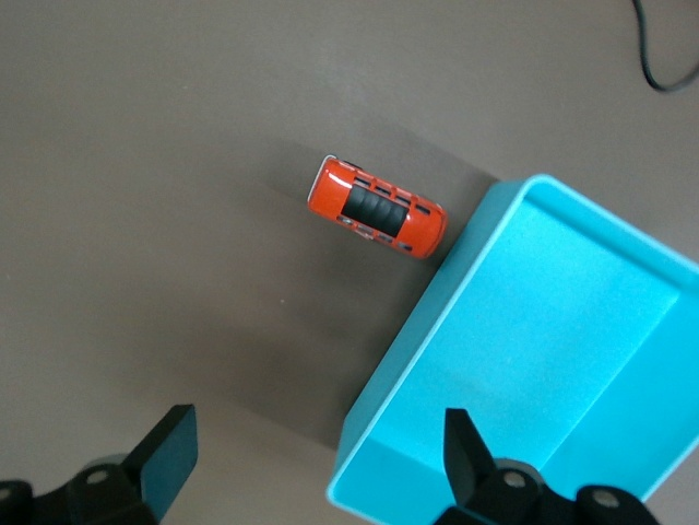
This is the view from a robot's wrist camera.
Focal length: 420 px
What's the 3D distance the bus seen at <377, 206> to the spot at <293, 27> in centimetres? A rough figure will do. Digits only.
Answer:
17
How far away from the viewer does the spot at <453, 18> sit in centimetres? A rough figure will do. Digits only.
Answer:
35
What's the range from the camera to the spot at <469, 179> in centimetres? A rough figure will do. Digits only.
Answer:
39
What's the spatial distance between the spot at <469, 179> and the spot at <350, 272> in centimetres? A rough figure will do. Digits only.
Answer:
14
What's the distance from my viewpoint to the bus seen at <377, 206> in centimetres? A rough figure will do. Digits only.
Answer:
34
